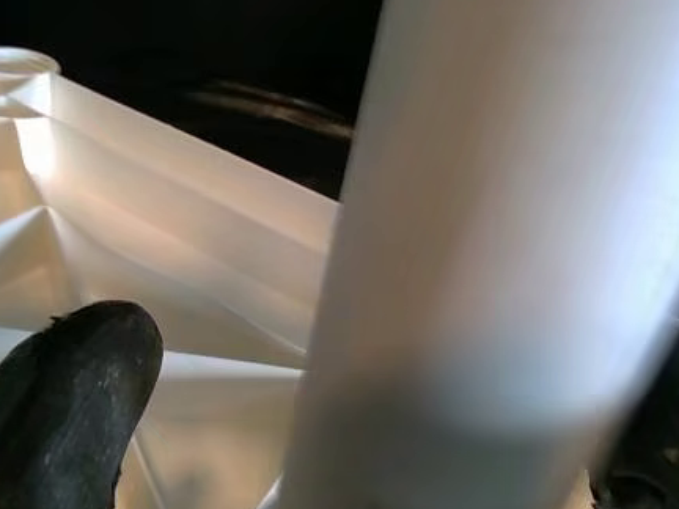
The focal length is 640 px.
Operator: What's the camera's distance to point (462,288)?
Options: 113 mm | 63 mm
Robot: 63 mm
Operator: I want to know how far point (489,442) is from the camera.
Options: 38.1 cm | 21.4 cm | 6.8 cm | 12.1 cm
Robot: 6.8 cm
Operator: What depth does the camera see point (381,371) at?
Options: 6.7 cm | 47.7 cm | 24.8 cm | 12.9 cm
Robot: 6.7 cm
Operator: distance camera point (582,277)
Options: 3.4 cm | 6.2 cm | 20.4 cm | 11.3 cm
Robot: 6.2 cm
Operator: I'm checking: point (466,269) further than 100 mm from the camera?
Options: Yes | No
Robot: No
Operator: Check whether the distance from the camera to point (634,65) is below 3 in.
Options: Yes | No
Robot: Yes
